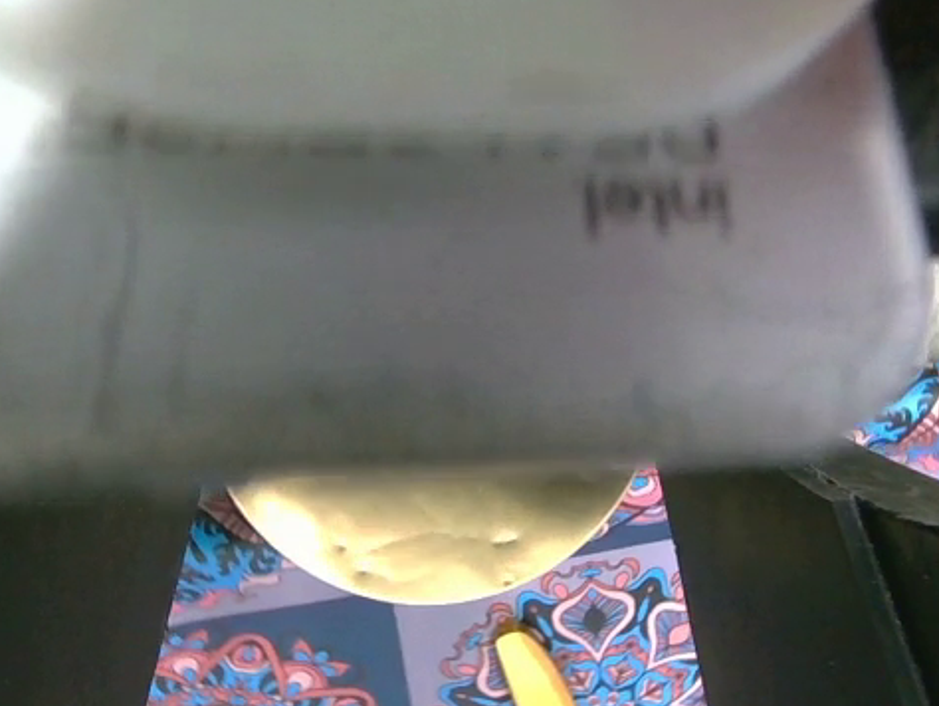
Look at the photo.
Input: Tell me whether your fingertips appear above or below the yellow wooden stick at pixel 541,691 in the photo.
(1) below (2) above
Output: 2
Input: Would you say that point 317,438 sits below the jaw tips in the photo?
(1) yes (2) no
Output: 1
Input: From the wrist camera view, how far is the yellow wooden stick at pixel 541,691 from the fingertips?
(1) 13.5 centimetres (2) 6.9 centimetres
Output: 1
